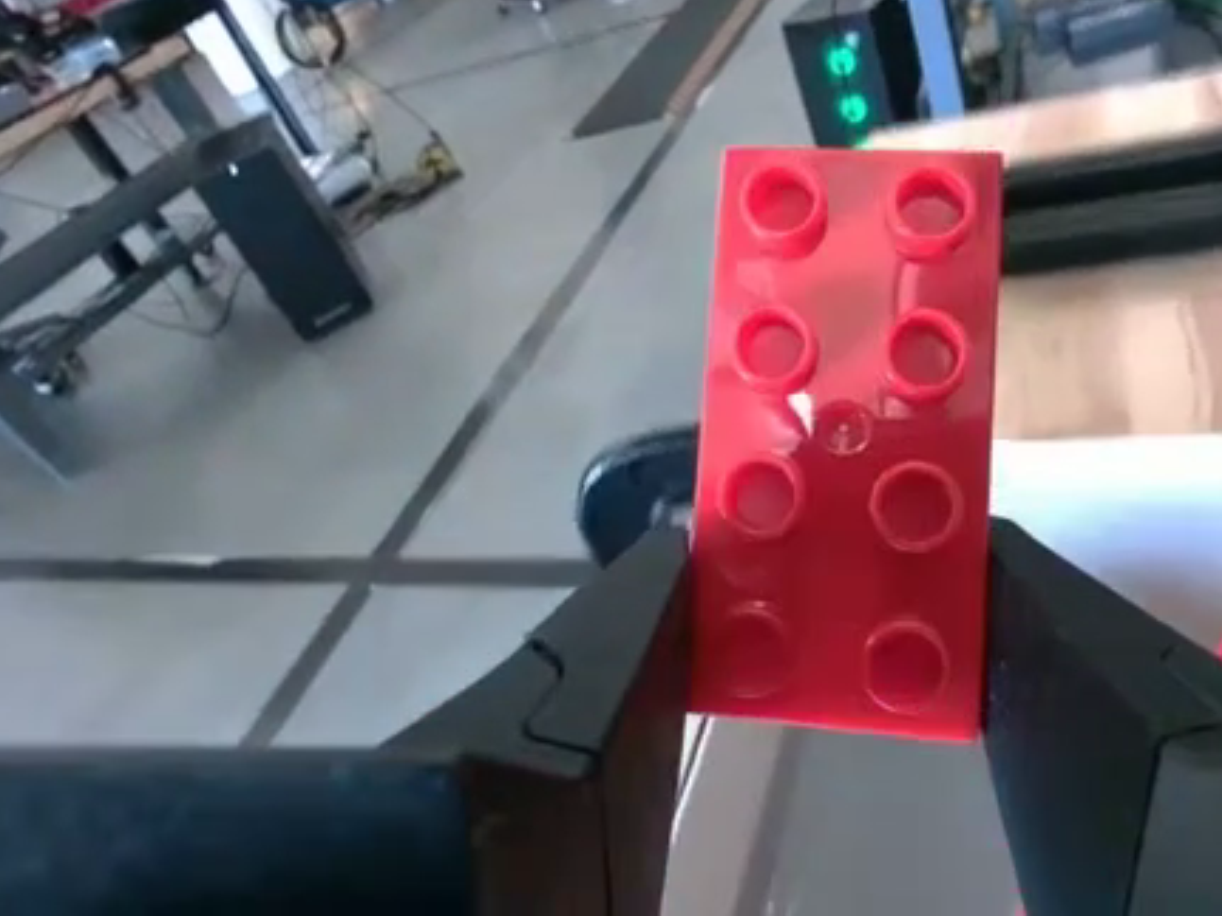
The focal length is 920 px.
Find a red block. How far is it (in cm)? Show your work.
Pixel: (840, 494)
Edges: (833, 726), (856, 151)
Apparent size = √((856 − 833)² + (726 − 151)²) = 575 px
Physical size ≈ 6.0 cm
Depth = focal length × physical size / apparent size = 920 × 6.0 / 575 = 9.6 cm
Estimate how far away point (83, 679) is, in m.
1.910
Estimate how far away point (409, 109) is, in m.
4.559
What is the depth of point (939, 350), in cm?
9.5
